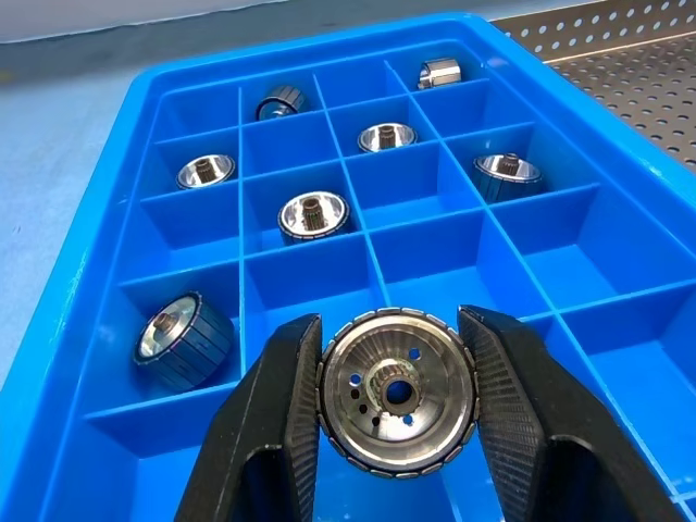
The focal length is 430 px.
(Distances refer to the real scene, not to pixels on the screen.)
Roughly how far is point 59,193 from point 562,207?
0.31m

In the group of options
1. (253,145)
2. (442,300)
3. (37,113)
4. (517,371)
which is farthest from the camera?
(37,113)

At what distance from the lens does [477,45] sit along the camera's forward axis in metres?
0.25

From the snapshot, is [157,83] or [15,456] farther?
[157,83]

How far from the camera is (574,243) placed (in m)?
0.20

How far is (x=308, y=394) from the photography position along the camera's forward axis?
3.31 inches

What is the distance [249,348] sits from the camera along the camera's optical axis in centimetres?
14.5

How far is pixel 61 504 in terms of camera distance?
0.11 metres

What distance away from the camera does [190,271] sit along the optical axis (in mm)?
164

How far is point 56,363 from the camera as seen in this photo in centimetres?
12.1

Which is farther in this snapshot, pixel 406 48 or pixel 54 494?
pixel 406 48

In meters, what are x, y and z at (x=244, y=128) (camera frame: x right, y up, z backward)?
(-0.057, 0.071, -0.226)

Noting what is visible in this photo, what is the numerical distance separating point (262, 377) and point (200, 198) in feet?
0.47

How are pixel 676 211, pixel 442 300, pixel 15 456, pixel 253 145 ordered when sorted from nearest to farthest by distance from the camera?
pixel 15 456 < pixel 676 211 < pixel 442 300 < pixel 253 145

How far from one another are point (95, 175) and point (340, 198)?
0.11 metres

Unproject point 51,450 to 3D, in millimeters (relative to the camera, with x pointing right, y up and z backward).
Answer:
(-78, -49, -110)

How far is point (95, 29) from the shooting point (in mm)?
512

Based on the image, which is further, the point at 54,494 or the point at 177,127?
the point at 177,127

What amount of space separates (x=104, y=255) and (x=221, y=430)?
12.2 centimetres

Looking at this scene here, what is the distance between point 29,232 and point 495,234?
0.916 ft

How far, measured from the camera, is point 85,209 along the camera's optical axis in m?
0.17

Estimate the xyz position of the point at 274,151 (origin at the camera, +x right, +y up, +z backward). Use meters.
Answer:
(-0.042, 0.062, -0.237)

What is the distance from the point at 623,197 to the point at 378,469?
13.7 cm
